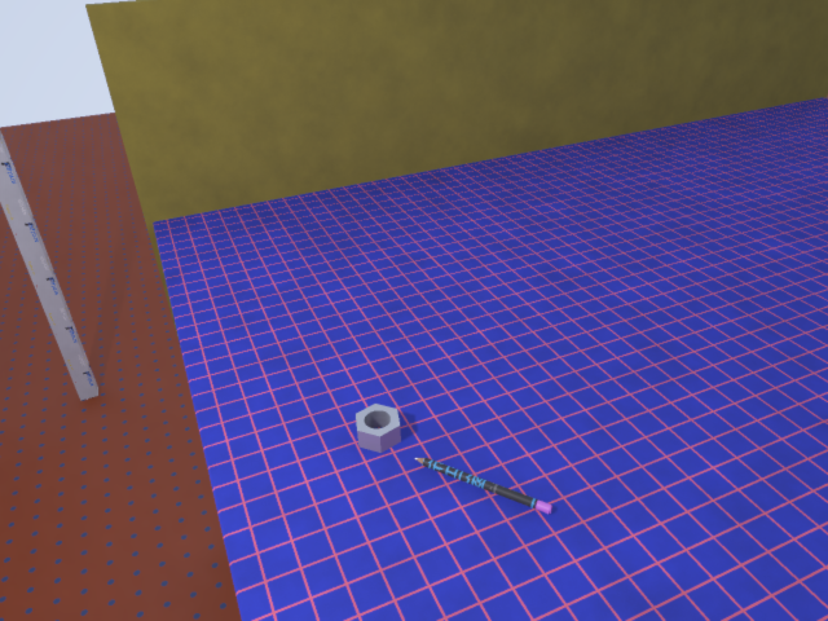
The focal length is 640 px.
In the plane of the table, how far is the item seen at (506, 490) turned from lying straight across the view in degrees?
29

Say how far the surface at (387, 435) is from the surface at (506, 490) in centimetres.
11.5

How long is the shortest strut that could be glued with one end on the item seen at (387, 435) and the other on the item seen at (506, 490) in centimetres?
2.7

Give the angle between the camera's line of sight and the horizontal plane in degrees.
33

